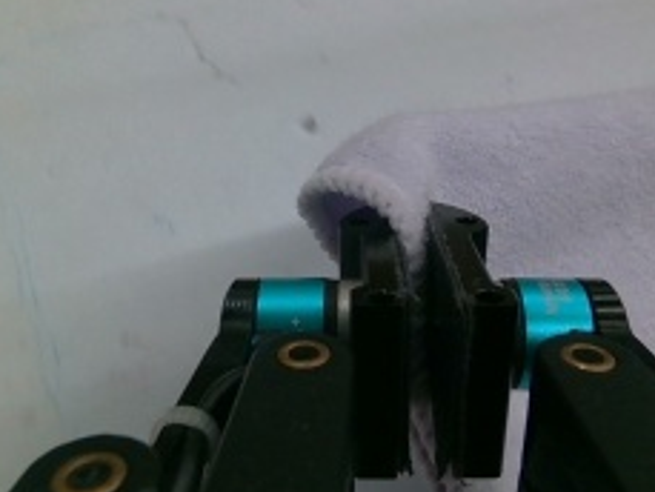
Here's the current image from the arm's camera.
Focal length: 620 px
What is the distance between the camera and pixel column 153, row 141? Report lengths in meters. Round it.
About 0.18 meters.
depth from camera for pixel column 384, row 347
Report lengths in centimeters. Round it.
About 8 centimeters.
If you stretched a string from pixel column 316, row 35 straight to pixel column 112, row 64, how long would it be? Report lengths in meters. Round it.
About 0.07 meters.
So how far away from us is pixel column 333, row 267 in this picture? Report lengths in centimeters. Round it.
About 17 centimeters.
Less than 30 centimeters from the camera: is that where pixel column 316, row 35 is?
Yes.
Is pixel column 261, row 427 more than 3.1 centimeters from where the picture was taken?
Yes.
